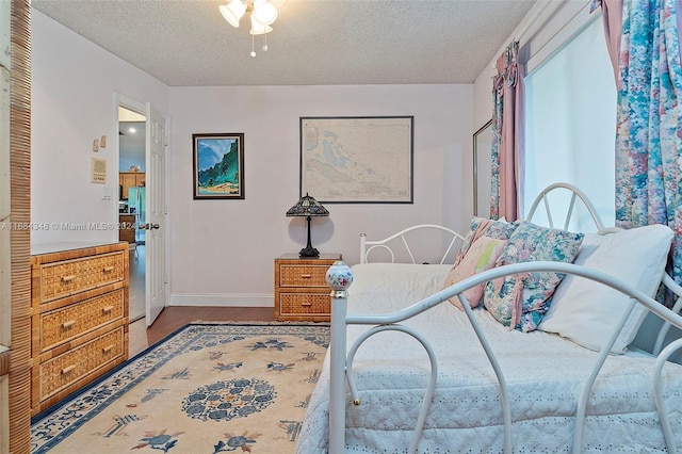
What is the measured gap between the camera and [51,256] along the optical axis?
1915 mm

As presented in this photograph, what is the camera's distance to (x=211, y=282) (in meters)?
4.06

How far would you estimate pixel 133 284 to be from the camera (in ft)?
17.6

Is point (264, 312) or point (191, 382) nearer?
point (191, 382)

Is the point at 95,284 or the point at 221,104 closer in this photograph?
the point at 95,284

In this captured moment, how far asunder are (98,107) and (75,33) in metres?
0.53

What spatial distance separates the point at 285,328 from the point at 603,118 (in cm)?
262

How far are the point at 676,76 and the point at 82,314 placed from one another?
2.85m

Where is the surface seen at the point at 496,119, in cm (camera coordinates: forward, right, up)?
(275, 113, 78)

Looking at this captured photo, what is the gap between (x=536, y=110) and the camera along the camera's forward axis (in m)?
2.48

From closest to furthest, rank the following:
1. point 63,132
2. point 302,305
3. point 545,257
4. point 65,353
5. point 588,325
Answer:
point 588,325 < point 545,257 < point 65,353 < point 63,132 < point 302,305

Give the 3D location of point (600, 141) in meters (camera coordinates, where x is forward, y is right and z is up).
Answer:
(1.79, 1.23, 0.41)

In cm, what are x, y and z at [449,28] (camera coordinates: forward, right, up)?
(269, 77, 142)

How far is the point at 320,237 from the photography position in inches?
157

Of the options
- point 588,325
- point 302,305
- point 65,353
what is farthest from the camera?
point 302,305

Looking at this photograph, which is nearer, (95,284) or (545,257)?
(545,257)

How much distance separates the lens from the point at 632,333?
1093 millimetres

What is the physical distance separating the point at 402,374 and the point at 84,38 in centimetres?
340

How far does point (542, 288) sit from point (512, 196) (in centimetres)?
121

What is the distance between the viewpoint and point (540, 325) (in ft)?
4.44

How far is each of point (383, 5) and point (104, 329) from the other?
105 inches

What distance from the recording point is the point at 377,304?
176cm

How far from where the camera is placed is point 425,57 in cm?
320
